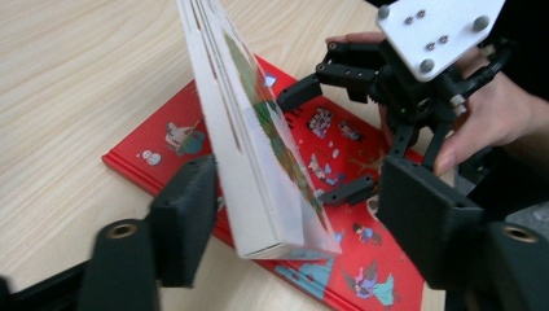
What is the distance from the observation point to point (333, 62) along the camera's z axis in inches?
9.55

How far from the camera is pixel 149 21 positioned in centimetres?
28.9

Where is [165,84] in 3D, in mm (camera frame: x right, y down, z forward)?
(-98, -64, 252)

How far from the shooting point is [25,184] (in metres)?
0.179

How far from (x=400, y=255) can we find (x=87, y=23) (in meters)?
0.344

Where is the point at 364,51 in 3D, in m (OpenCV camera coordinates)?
(0.071, -0.083, 0.222)

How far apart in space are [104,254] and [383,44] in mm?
194

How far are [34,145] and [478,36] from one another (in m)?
0.282

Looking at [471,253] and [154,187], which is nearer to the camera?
[471,253]

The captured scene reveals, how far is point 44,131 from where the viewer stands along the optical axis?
0.656 ft

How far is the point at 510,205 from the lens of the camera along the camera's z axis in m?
0.406

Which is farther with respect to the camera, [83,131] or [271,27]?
[271,27]

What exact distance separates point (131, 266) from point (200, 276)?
0.141m

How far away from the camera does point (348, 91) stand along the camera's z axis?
9.66 inches

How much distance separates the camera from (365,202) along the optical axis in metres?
0.230

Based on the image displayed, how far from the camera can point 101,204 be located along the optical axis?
18.6 cm

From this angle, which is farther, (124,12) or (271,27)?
(271,27)
